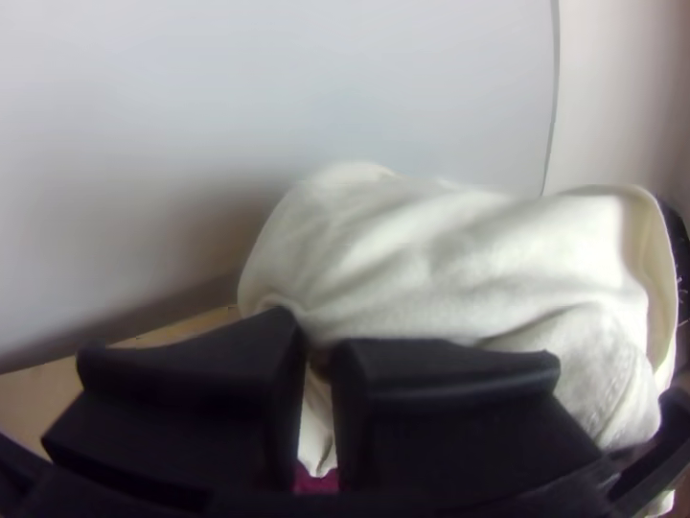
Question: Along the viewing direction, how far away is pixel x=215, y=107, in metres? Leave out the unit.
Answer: 0.287

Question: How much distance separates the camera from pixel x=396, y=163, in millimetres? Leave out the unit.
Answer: 406

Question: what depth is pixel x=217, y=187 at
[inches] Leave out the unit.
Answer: 14.0

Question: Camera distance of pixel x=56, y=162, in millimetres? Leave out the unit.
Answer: 254

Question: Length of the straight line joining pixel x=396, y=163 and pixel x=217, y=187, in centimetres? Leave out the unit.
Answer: 22.4

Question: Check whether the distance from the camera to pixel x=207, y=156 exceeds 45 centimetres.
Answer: No

